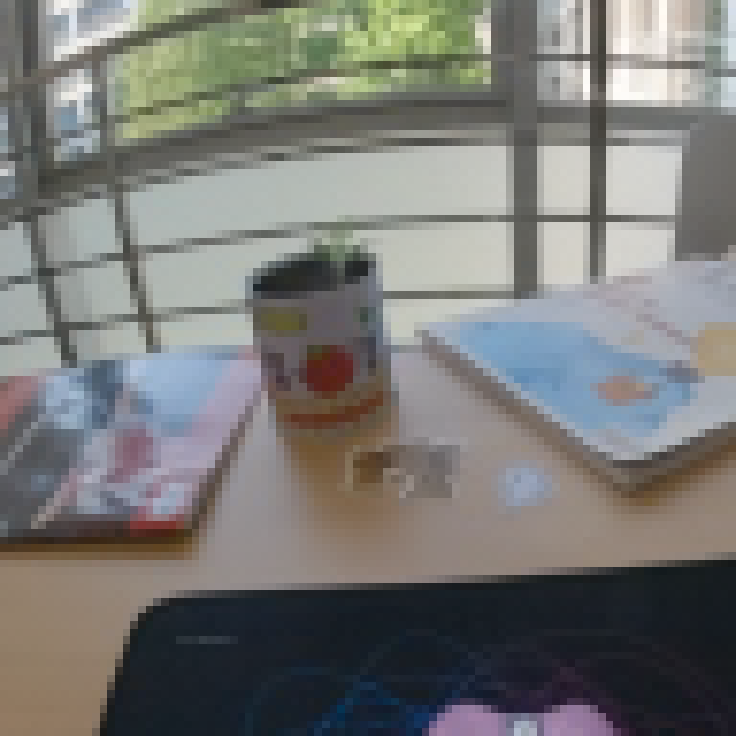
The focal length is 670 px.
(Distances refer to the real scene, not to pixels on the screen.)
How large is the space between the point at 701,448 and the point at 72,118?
81.84 inches

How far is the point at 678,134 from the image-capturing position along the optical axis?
1.463 metres

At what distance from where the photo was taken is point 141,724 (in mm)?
219

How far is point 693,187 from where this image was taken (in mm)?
1084

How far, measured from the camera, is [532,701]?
0.664 ft

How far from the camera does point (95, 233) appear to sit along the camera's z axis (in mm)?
1963

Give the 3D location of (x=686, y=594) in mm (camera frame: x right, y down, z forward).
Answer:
(123, 87, 231)

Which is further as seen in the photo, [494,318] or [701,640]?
[494,318]

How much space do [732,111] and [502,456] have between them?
1518 millimetres

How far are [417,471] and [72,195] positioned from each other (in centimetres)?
195.9

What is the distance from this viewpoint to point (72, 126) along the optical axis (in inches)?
72.93

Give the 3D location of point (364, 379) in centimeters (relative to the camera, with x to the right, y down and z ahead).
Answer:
(-0.2, 0.6, 36.2)

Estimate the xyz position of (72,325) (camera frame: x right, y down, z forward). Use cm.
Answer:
(-100.2, -18.3, 210.3)

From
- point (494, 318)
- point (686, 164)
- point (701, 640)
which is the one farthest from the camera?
point (686, 164)

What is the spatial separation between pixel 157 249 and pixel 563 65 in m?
1.195

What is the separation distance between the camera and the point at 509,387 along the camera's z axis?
14.82 inches

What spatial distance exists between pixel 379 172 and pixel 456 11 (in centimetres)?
46.8

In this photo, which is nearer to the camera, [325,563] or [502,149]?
[325,563]

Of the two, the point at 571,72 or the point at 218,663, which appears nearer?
the point at 218,663

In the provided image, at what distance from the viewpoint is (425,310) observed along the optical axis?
186.0 cm

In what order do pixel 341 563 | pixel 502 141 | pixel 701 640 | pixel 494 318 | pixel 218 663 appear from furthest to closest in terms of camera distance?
pixel 502 141
pixel 494 318
pixel 341 563
pixel 218 663
pixel 701 640

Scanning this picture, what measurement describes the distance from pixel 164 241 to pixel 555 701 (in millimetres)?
1891

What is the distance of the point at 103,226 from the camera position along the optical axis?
6.370 ft
